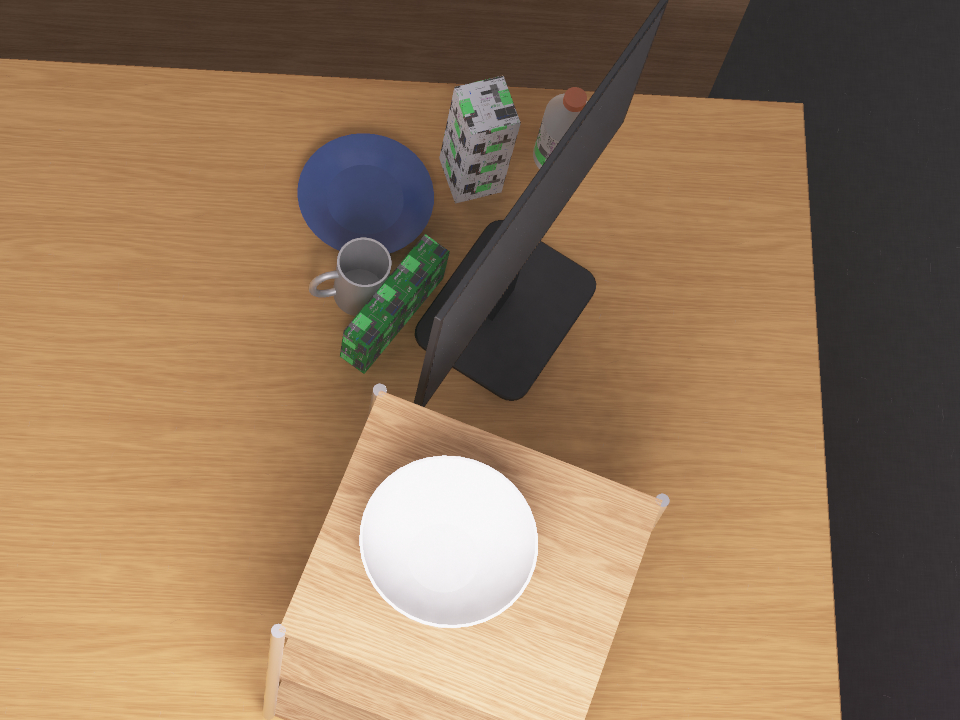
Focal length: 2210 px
The depth of the spot at (841, 583) is three hundred fifty centimetres.
The plate at (365, 192) sits two hundred ninety-six centimetres from the camera.
The box at (479, 139) has a depth from the camera of two hundred eighty-one centimetres.
The bowl at (448, 541) lies at roughly two hundred thirty-eight centimetres from the camera.
Looking at the spot at (505, 387) and the spot at (362, 530), the camera sits closer to the spot at (362, 530).
The distance from the camera to the spot at (570, 285) comes out to two hundred ninety-four centimetres.
Comparing the spot at (548, 310) and the spot at (147, 7), the smaller distance from the camera belongs to the spot at (548, 310).
The depth of the spot at (223, 79) is three hundred centimetres.
